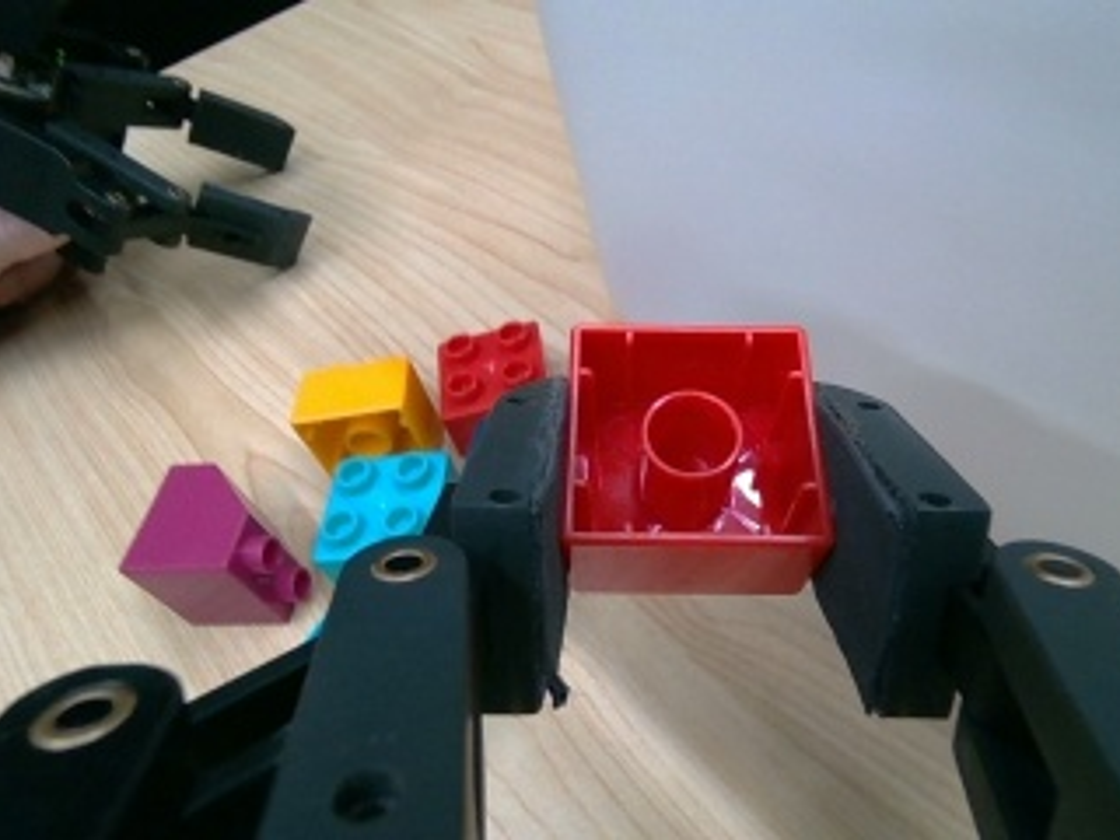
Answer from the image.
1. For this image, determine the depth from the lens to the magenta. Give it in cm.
18.1 centimeters.
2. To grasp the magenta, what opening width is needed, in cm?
4.3 centimeters.
